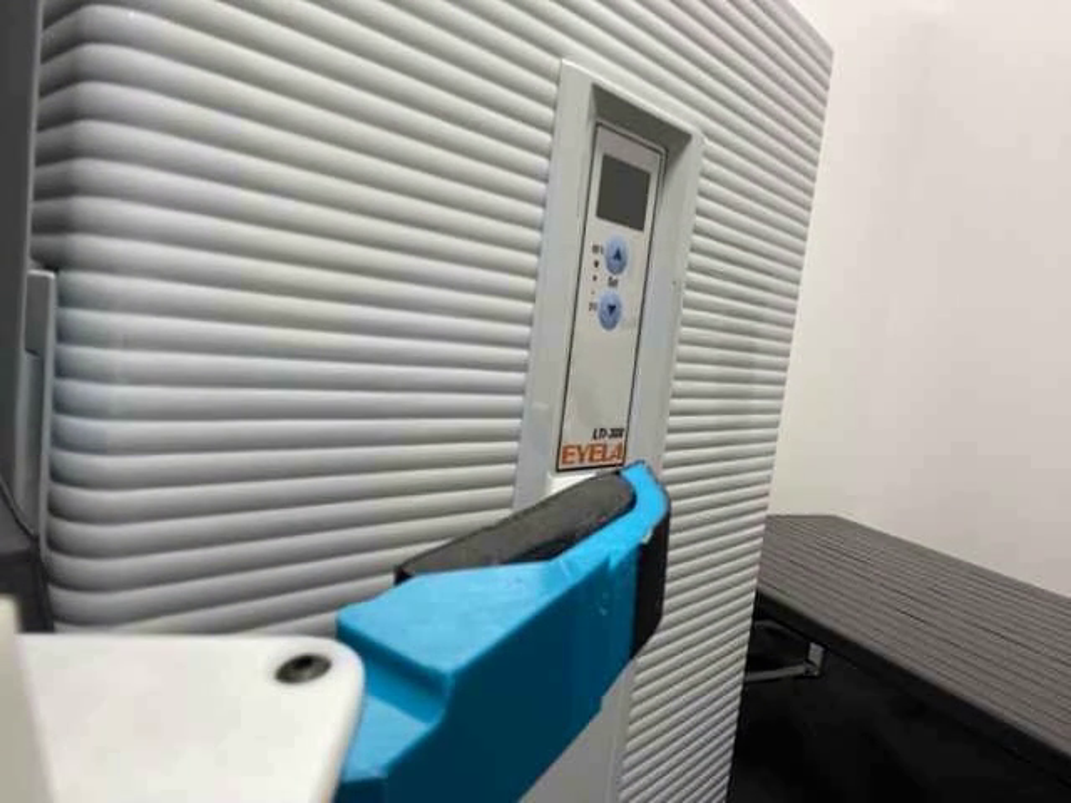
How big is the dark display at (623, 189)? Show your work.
Actual size ≈ 2.1 cm
Opposite edges: (619, 224), (627, 162)
Size in the image = √((627 − 619)² + (224 − 162)²) = 63 px
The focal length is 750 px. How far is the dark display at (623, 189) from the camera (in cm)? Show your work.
Distance from the camera = focal length × actual size ÷ size in the image = 750 × 2.1 ÷ 63 = 25.0 cm
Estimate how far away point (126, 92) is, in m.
0.150
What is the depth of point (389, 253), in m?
0.194
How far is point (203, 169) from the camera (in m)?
0.160
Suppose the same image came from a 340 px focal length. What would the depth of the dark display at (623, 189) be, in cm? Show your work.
Distance from the camera = focal length × actual size ÷ size in the image = 340 × 2.1 ÷ 63 = 11.3 cm
